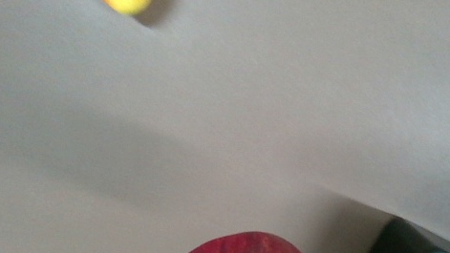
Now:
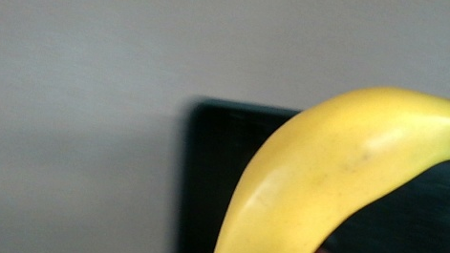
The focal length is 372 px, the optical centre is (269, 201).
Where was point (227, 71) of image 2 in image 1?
[406, 176]
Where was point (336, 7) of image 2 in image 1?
out of view
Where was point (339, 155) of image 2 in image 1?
out of view
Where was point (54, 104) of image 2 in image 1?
[240, 149]
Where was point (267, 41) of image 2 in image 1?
[448, 165]
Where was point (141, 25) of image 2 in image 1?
[350, 113]
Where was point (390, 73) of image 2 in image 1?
out of view
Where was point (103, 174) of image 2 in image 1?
[261, 221]
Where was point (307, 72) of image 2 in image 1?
out of view
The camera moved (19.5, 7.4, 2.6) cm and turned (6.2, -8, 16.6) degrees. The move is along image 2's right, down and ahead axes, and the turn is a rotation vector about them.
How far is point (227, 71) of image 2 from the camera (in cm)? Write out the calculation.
In image 1: (406, 176)
Lens distortion: small
Without the rotation = (406, 176) rotated by (-6.2, 8, -16.6) degrees = (459, 168)
Shift in x = 459 - 227 = 232 px
Pixels from centre = 459 - 269 = 190 px
Depth = (focal length * move right - pixels from centre * move ahead) / shift = (372 * 19.5 - 190 * 2.6) / 232 = (7254 - 494) / 232 = 6760 / 232 = 29.1 cm
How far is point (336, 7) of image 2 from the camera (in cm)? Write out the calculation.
In image 1: out of view, so can't triangulate
Depth ≈ 27.4 cm
